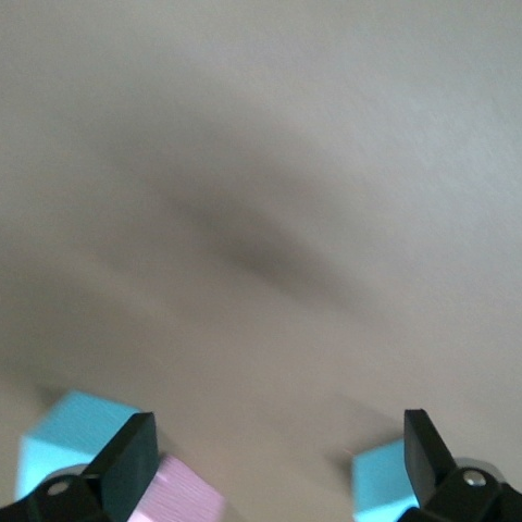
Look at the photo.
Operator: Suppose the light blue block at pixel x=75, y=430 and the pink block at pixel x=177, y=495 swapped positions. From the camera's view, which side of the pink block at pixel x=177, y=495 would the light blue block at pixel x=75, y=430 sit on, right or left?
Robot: right
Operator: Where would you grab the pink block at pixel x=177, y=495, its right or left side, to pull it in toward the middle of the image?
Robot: right
